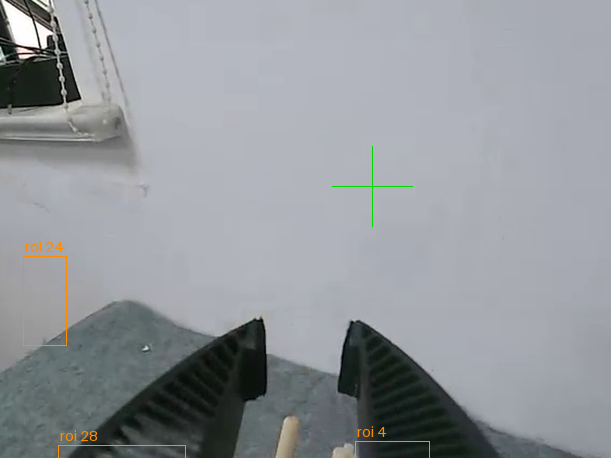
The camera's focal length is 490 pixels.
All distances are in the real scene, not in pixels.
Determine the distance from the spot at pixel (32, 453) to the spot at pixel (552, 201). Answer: Around 51.6 centimeters.
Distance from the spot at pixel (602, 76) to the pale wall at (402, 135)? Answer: Best guess: 12.1 centimeters.
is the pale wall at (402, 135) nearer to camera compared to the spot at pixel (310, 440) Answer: yes
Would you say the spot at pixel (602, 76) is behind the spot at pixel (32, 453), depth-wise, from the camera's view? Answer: no
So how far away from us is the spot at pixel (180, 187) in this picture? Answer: Roughly 49.6 centimeters from the viewpoint.
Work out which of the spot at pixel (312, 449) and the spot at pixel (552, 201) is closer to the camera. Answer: Should be the spot at pixel (552, 201).
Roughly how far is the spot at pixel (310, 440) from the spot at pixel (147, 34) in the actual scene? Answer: About 39.0 centimeters, straight-line.
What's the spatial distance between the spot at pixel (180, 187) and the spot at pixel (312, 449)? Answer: roughly 27.9 centimeters
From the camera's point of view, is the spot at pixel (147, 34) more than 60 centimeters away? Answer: no
